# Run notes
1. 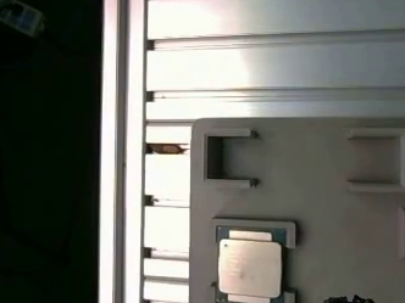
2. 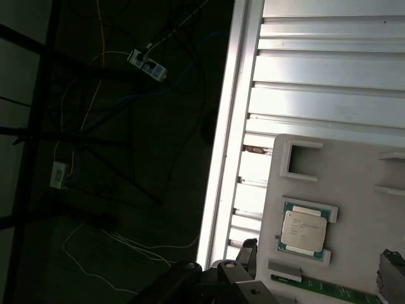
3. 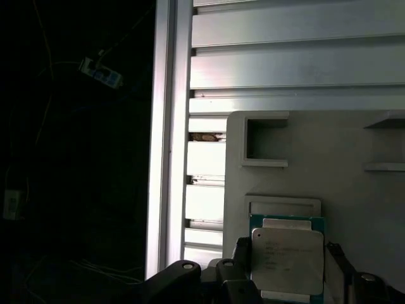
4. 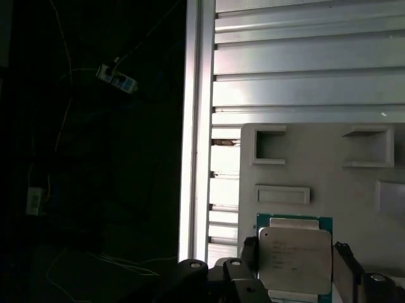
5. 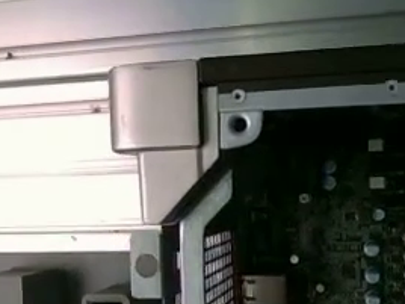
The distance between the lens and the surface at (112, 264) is 390mm.
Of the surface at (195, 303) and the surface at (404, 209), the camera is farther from the surface at (404, 209).
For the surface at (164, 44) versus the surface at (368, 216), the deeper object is the surface at (164, 44).
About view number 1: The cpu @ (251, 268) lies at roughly 325mm from the camera.
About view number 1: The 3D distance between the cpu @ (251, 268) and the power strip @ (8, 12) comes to 1170mm.
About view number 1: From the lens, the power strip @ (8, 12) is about 1251mm away.
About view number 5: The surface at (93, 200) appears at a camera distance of 402mm.
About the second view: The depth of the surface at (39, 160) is 1389mm.
